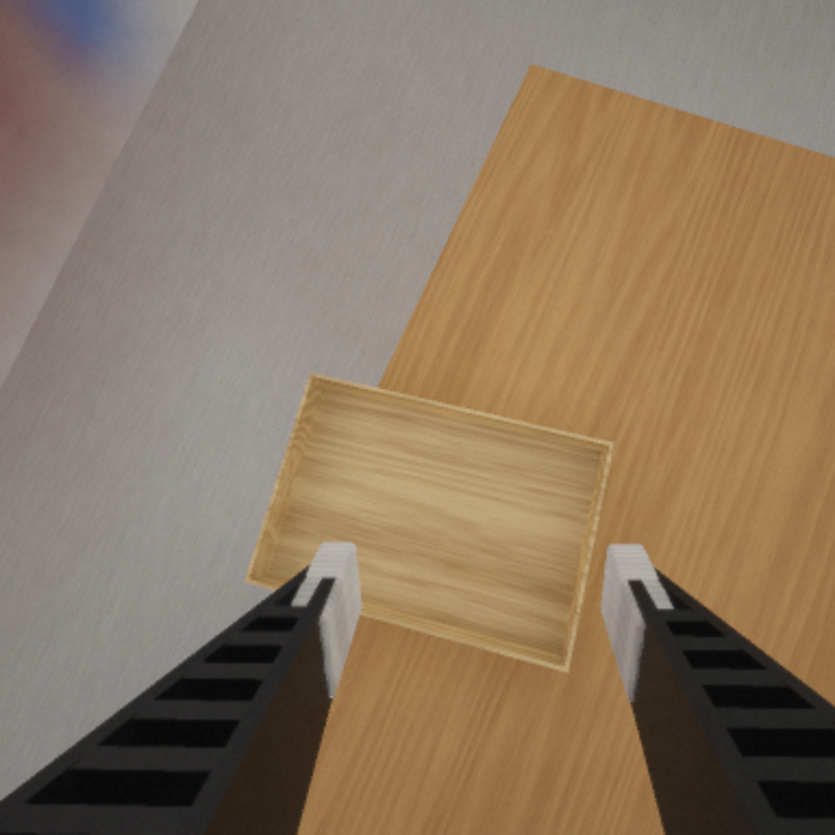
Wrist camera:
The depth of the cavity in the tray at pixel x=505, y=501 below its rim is 0.7 inches.
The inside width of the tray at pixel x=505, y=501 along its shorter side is 3.6 inches.
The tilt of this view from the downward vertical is 15 deg.
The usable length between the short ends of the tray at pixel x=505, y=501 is 5.4 inches.
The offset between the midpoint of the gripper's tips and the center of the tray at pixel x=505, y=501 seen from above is 1.2 inches.
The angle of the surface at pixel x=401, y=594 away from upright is 90 deg.
